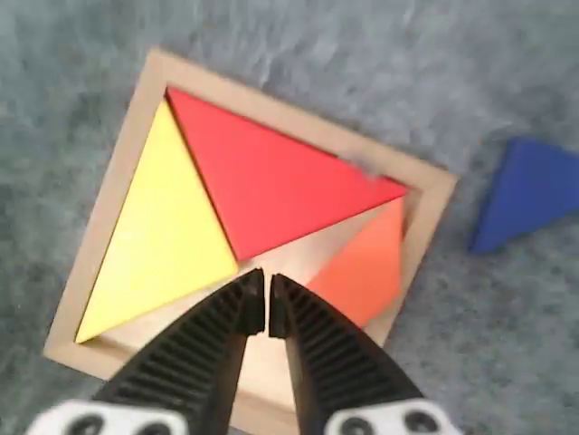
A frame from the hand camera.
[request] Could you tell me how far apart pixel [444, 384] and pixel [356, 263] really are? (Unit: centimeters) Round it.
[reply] Around 6 cm.
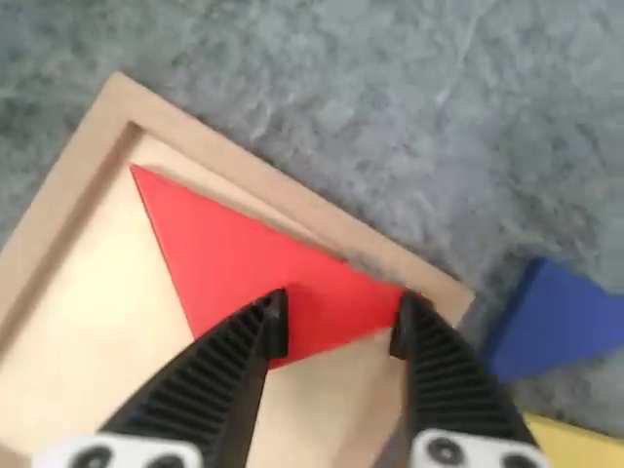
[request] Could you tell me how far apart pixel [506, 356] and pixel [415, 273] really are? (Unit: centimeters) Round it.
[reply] Around 4 cm.
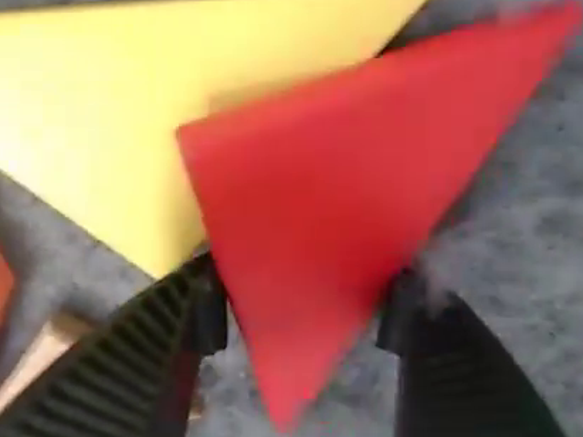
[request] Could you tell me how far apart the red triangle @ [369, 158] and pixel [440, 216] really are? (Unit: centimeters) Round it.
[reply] Around 2 cm.
